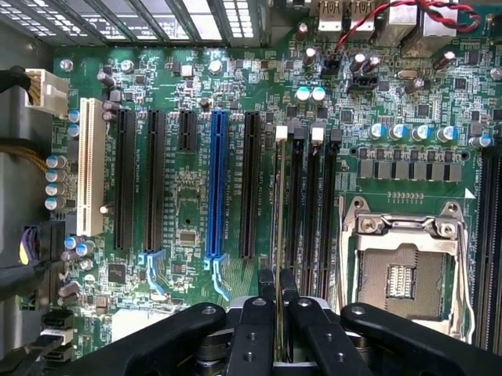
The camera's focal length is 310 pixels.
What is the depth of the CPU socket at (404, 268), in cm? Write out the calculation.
Real span ~ 7.6 cm
Opposite edges: (339, 265), (466, 272)
Span in pixels = sqrt((466 - 339)**2 + (272 - 265)**2) = 127 px
Depth = focal length * real span / span in pixels = 310 * 7.6 / 127 = 18.6 cm
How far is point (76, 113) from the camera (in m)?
0.20
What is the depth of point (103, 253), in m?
0.21
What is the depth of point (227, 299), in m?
0.18
